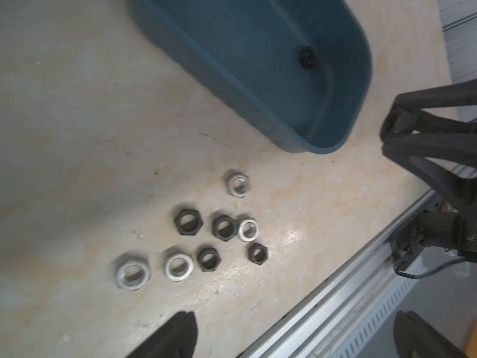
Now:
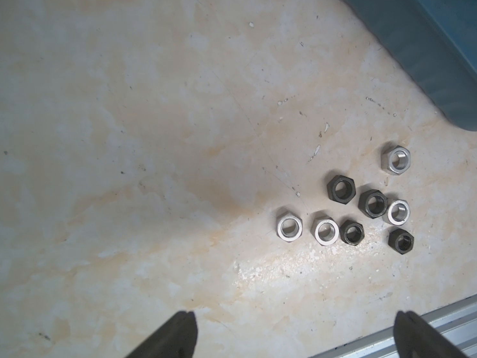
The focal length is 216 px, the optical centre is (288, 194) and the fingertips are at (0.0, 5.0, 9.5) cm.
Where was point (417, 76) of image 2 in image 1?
[241, 113]
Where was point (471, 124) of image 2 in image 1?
[291, 148]
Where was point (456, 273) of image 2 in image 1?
[310, 265]
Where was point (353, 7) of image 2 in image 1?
[168, 51]
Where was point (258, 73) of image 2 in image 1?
[61, 117]
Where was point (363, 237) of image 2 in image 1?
[220, 260]
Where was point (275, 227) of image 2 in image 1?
[114, 280]
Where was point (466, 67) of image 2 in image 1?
[260, 111]
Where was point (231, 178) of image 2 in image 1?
[40, 238]
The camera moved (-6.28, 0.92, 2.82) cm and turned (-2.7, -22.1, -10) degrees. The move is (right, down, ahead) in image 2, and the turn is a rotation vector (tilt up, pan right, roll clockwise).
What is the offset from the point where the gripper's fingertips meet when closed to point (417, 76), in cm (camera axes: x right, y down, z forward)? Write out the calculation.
Same point in image 1: (241, 113)
Lens distortion: small
With the camera's turn undone = (241, 113) rotated by (2.7, 22.1, 10) degrees = (341, 101)
Disparity in x = 341 - 417 = -76 px
Pixels from centre = 341 - 288 = 53 px
Depth = (focal length * move right - pixels from centre * move ahead) / disparity = (216 * (-6.28) - 53 * 2.82) / (-76) = (-1356.48 - 149.46) / (-76) = -1505.94 / (-76) = 19.8 cm
Right of the camera: about 11.7 cm
Down from the camera: about -10.1 cm
Offset = (right, down, depth) - fingertips = (11.7, -10.1, 19.8) - (0.0, 5.0, 9.5) = (11.7, -15.1, 10.3) cm
Would the fingertips close on that exact spot? no
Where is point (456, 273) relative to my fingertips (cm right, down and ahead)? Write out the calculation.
Same point in image 1: (310, 265)
Lens distortion: small
With the camera's turn undone = (310, 265) rotated by (2.7, 22.1, 10) degrees = (387, 272)
Disparity in x = 387 - 456 = -69 px
Pixels from centre = 387 - 288 = 99 px
Depth = (focal length * move right - pixels from centre * move ahead) / disparity = (216 * (-6.28) - 99 * 2.82) / (-69) = (-1356.48 - 279.18) / (-69) = -1635.66 / (-69) = 23.7 cm
Right of the camera: about 18.3 cm
Down from the camera: about 8.0 cm
Offset = (right, down, depth) - fingertips = (18.3, 8.0, 23.7) - (0.0, 5.0, 9.5) = (18.3, 3.0, 14.2) cm
Would the fingertips close on that exact spot? no
